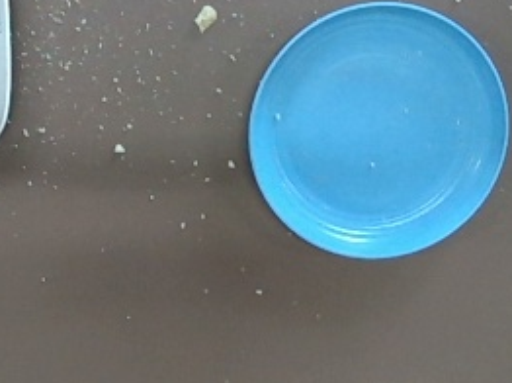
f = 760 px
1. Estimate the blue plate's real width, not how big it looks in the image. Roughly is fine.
20 cm
